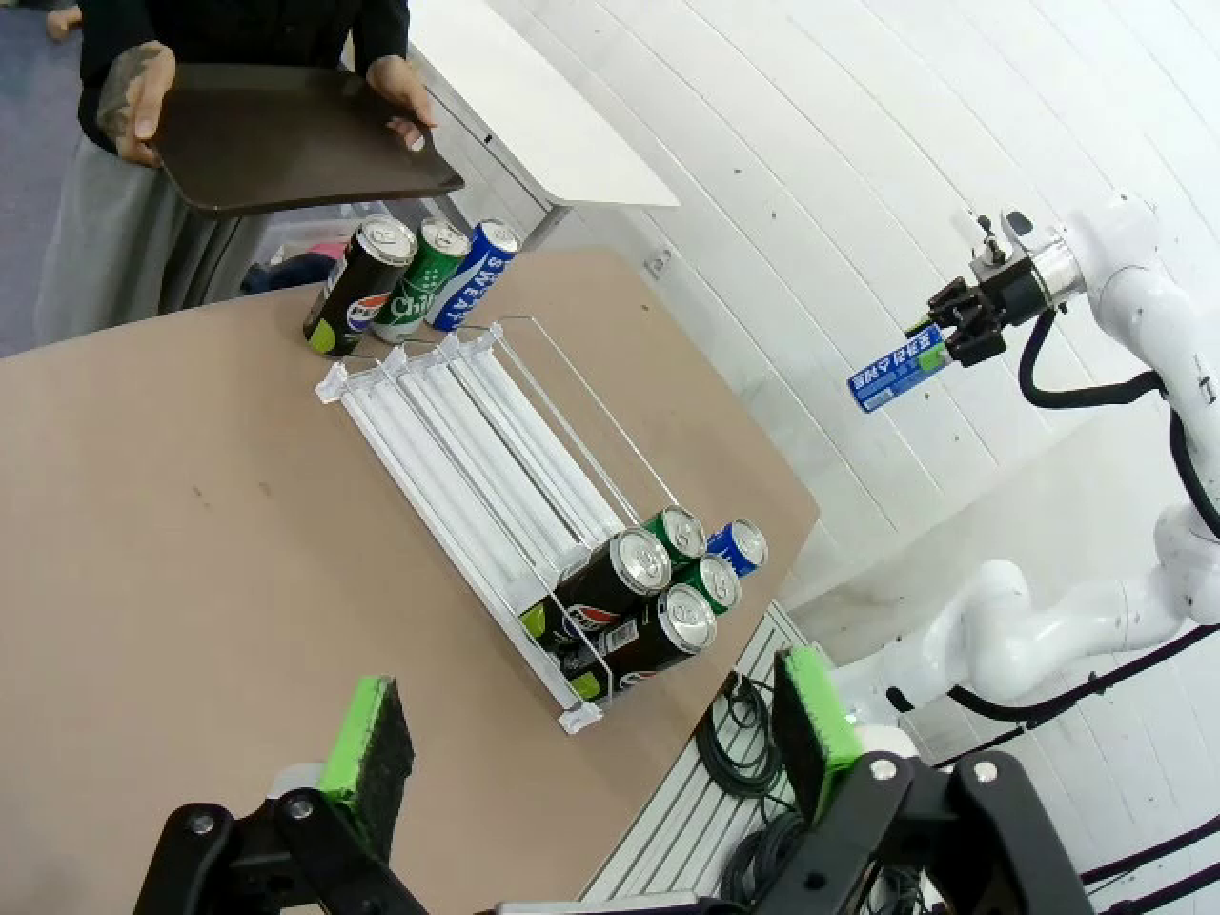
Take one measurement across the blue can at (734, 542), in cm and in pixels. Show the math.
Actual span ≈ 4.7 cm
Edge pixels: (724, 528), (754, 568)
Span in the image = √((754 − 724)² + (568 − 528)²) = 50 px
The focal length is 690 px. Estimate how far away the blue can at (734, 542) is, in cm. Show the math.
Distance from the camera = focal length × actual span / span in the image = 690 × 4.7 / 50 = 64.9 cm
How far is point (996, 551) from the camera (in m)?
1.886
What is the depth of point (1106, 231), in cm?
58.9
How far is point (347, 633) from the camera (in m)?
0.483
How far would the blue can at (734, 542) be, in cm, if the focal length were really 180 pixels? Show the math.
Distance from the camera = focal length × actual span / span in the image = 180 × 4.7 / 50 = 16.9 cm
